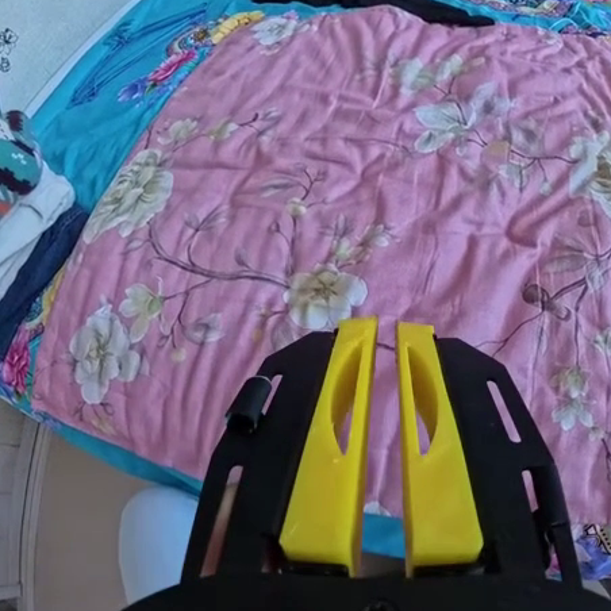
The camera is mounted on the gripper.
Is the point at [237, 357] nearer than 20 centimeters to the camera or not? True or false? false
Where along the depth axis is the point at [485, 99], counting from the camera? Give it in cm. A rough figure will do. 49 centimeters
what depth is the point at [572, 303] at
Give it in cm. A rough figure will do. 35 centimeters
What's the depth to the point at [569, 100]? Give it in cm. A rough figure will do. 46 centimeters
